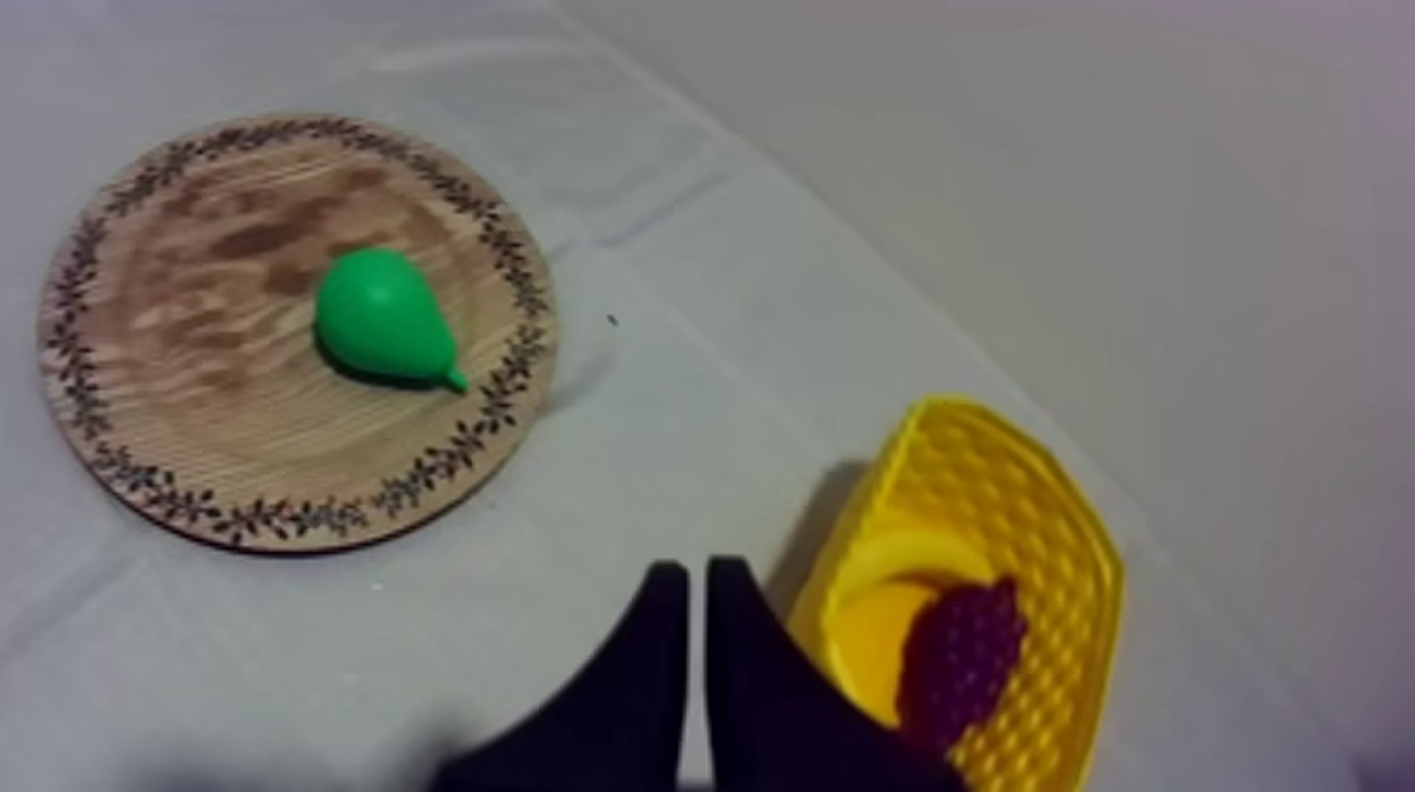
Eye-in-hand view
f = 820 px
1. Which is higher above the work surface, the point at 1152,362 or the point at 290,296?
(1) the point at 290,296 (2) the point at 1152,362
2
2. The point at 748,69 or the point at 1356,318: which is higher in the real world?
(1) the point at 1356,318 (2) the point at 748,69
1
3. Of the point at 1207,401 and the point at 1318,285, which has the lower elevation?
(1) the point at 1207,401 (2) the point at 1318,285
1
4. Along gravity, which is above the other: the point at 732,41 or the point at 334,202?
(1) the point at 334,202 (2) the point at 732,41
2
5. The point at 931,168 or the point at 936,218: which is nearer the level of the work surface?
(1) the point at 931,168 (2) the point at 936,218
2
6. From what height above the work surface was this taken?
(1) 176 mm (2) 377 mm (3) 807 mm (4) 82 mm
2
